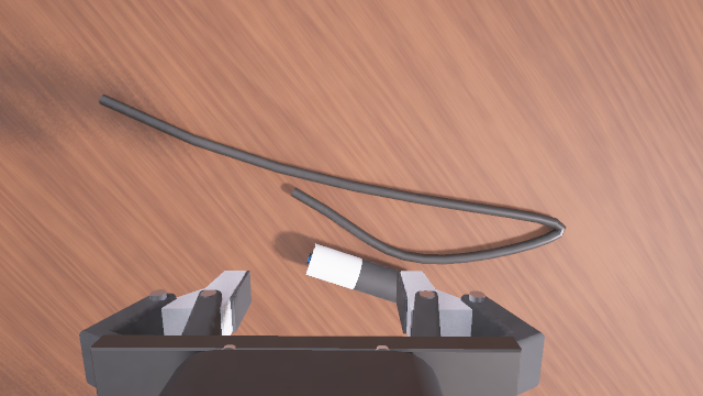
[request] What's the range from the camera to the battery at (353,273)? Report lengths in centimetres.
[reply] 22.8 cm
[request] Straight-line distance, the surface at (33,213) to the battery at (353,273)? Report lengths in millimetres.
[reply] 190 mm
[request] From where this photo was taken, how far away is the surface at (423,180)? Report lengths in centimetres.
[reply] 23.5 cm
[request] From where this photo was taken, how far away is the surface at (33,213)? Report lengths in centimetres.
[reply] 23.9 cm
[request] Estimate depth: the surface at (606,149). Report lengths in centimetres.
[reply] 23.1 cm
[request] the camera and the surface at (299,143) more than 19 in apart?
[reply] no
